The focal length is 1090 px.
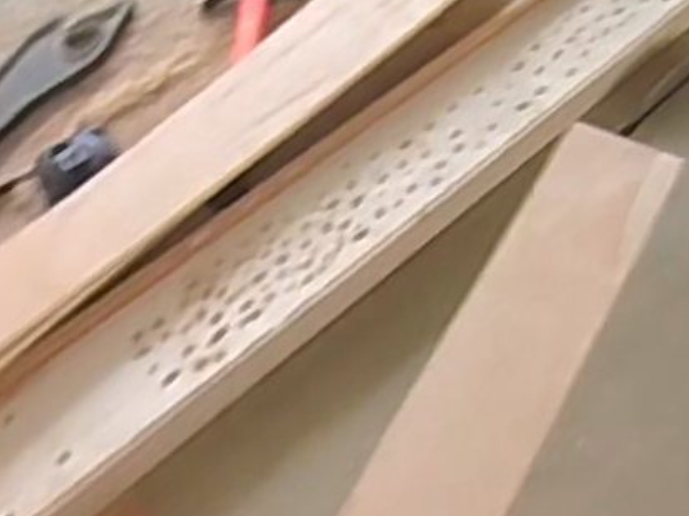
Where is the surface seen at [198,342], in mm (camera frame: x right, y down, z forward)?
(-98, 56, 757)

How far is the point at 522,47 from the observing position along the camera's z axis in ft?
2.934

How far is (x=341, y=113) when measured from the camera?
2.823 ft

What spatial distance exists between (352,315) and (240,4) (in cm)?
34.3

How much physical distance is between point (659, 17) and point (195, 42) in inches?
15.80

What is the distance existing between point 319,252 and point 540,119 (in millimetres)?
208

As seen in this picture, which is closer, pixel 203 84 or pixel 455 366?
pixel 455 366

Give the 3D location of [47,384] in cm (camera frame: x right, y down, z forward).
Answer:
(-19.3, 8.1, 74.5)

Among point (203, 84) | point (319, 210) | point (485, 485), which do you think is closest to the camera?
point (485, 485)

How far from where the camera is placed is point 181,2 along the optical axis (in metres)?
0.990

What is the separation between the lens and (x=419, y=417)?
57.3 centimetres

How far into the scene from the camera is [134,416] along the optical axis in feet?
2.402

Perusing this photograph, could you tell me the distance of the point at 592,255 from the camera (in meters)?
0.591

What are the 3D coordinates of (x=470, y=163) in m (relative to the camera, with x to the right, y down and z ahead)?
(0.096, -0.073, 0.830)

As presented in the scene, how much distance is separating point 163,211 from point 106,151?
8.4 centimetres

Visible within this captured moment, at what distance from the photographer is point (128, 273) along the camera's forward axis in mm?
788

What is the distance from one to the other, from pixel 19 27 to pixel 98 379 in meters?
0.421

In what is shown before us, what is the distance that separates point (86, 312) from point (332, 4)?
34.0cm

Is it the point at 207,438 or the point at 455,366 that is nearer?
the point at 455,366

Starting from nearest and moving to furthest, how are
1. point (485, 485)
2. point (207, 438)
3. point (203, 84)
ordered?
point (485, 485) → point (207, 438) → point (203, 84)

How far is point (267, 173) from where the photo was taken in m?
0.840

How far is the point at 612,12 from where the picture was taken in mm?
910
